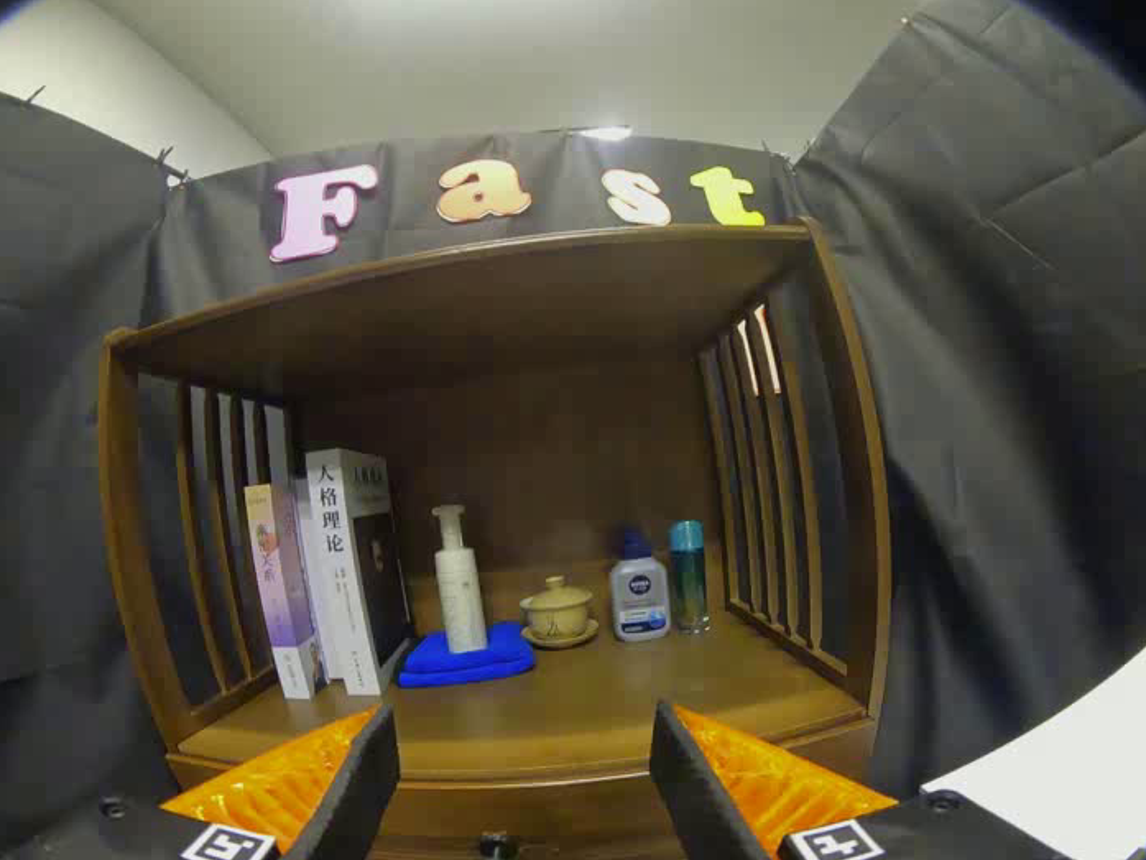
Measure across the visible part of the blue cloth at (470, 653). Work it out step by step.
Real size ≈ 13.1 cm
Edge pixels: (402, 664), (529, 645)
Apparent size = √((529 - 402)² + (664 - 645)²) = 128 px
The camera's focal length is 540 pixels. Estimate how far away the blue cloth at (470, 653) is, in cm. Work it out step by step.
Distance from the camera = focal length × real size / apparent size = 540 × 13.1 / 128 = 55.3 cm
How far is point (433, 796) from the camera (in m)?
0.313
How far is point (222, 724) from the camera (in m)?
0.398
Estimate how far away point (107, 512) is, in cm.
33.3
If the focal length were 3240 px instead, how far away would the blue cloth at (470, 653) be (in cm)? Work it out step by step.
Distance from the camera = focal length × real size / apparent size = 3240 × 13.1 / 128 = 331.6 cm
